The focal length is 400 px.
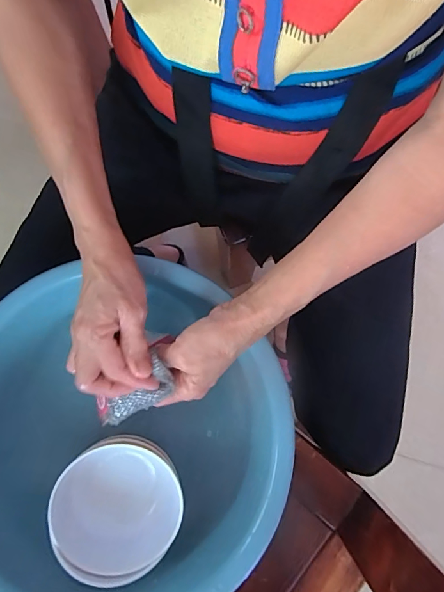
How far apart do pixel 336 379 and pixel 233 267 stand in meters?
0.42

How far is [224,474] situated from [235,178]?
0.30m

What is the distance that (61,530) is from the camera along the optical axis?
37.8cm

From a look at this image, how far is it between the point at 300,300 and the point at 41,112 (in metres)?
0.25

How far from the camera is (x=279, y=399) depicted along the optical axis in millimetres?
375

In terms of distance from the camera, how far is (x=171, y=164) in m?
0.38

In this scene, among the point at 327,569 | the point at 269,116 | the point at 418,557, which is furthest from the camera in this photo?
the point at 327,569

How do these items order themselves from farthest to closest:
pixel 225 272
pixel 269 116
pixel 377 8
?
pixel 225 272 → pixel 269 116 → pixel 377 8

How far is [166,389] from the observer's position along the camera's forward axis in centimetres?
34.9

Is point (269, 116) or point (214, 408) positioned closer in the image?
point (269, 116)

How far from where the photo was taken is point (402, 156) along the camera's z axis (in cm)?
28.1

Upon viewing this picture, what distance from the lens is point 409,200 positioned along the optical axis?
278mm

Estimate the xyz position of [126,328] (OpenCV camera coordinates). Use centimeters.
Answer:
(-7.8, 2.5, 32.9)

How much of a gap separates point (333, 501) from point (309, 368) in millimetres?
166

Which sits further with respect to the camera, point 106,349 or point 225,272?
point 225,272

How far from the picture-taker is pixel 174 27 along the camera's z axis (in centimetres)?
26.0

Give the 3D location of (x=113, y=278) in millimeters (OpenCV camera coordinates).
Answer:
(-87, -15, 320)

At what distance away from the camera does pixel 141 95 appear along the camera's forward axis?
37.7cm

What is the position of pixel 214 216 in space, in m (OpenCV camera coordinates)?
(-0.009, -0.093, 0.454)

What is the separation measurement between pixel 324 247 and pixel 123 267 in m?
0.16

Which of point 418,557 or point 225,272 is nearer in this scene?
point 418,557

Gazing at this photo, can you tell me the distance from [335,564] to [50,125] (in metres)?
0.52

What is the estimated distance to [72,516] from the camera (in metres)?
0.39
